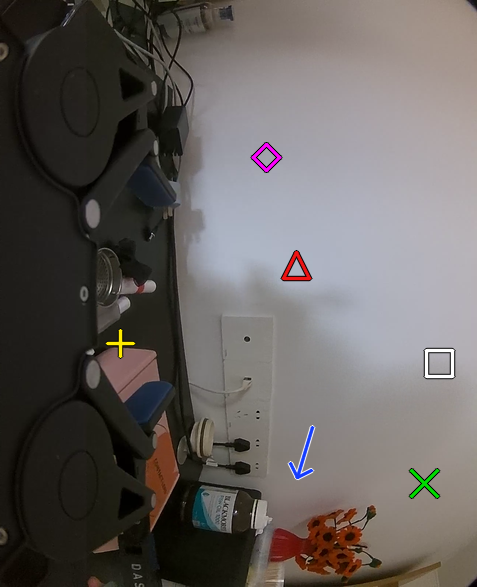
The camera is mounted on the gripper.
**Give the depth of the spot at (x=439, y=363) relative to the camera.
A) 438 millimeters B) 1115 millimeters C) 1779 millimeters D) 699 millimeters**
A) 438 millimeters

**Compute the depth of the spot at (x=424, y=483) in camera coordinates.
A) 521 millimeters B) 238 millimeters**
A) 521 millimeters

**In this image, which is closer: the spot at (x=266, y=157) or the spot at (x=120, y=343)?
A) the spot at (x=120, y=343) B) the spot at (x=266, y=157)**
A) the spot at (x=120, y=343)

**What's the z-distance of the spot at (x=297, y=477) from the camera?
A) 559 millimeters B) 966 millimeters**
A) 559 millimeters

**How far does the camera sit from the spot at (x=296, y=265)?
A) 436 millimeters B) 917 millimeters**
A) 436 millimeters

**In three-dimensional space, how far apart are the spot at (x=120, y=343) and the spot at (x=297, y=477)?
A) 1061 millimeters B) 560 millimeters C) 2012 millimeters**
B) 560 millimeters

